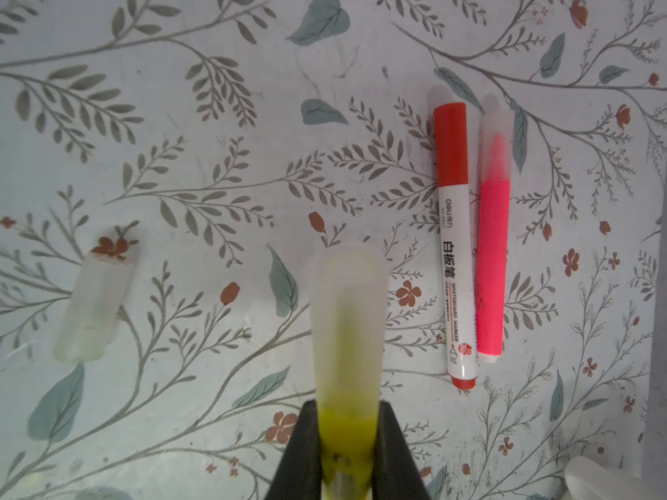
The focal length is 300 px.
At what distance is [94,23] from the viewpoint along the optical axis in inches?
4.60

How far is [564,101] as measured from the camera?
0.606 ft

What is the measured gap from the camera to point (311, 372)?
15.3 centimetres

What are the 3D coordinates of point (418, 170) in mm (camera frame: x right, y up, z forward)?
(47, 40, 160)

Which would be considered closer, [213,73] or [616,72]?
[213,73]

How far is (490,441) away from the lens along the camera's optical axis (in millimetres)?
190

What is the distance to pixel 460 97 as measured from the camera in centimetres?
16.3

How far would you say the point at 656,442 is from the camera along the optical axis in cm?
27.4

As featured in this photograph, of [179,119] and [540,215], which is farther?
[540,215]

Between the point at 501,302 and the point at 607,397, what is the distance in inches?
5.91

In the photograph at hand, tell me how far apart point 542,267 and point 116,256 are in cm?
23.5

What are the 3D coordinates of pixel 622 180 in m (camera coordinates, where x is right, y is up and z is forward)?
(0.210, 0.047, 0.206)

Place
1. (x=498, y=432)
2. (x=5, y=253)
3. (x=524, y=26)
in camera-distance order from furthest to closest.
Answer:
1. (x=498, y=432)
2. (x=524, y=26)
3. (x=5, y=253)

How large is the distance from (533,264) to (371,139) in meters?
0.132

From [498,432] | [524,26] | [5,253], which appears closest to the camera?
[5,253]

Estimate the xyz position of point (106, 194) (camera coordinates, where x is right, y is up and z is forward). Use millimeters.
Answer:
(-89, 21, 123)

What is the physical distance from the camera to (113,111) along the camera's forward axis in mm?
121

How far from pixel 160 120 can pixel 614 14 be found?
286mm

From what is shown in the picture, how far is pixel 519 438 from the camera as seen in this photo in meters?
0.197

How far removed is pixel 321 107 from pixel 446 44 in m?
0.079

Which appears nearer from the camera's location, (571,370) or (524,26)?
(524,26)

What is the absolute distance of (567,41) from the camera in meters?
0.182

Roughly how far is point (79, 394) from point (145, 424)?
0.027m
